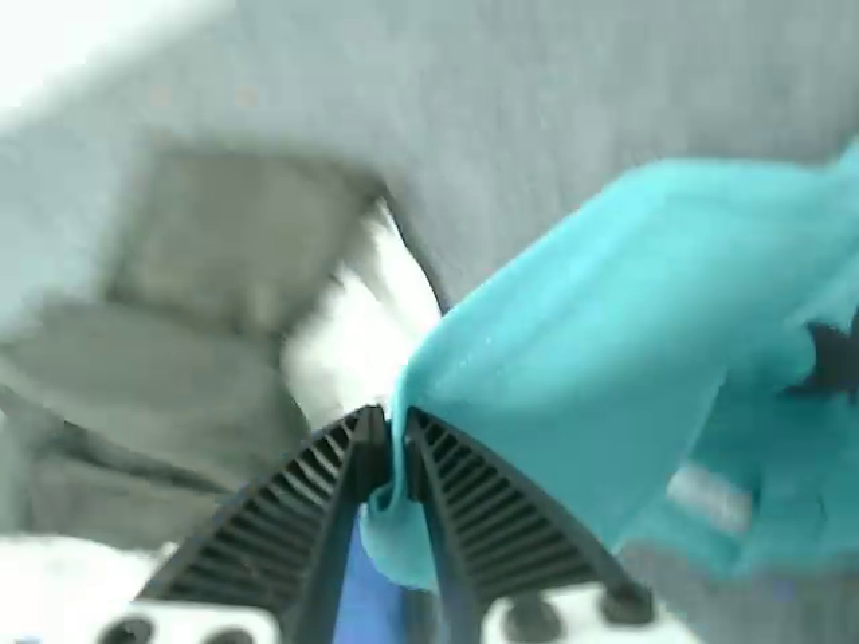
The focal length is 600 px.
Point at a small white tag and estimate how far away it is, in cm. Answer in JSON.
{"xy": [705, 493], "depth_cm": 20.3}
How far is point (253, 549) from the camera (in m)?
0.088
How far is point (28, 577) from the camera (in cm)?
25.9
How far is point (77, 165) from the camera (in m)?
0.396
